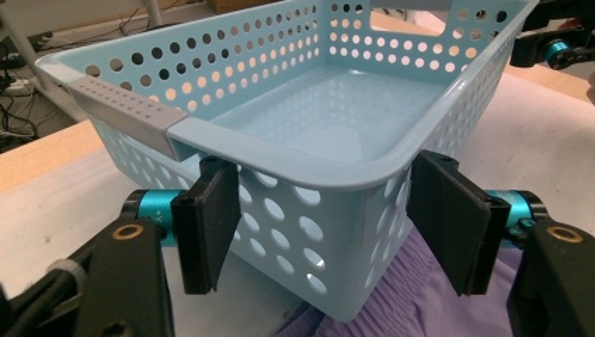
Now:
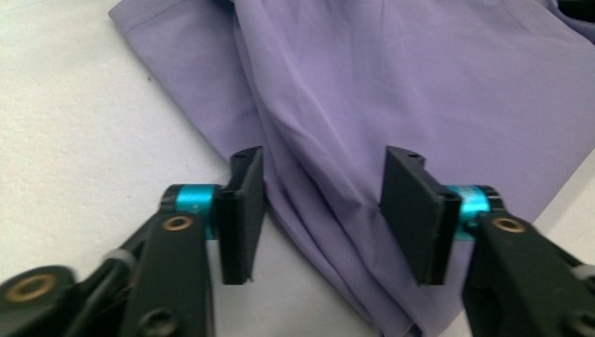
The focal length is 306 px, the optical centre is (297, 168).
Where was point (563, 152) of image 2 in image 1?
out of view
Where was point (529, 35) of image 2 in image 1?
out of view
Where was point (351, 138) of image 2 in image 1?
out of view
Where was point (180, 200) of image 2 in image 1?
on the gripper
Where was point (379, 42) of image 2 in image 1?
out of view
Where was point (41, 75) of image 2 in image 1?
out of view
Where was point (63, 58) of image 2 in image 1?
out of view
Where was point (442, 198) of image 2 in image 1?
on the gripper
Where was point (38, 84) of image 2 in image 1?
out of view
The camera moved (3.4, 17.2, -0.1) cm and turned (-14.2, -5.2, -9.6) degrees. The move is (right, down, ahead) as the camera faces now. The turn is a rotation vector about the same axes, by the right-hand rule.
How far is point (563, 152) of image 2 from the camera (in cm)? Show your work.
In image 1: out of view, so can't triangulate
Estimated depth ≈ 11.9 cm
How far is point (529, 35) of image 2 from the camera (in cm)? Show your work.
In image 1: out of view, so can't triangulate
Estimated depth ≈ 15.7 cm
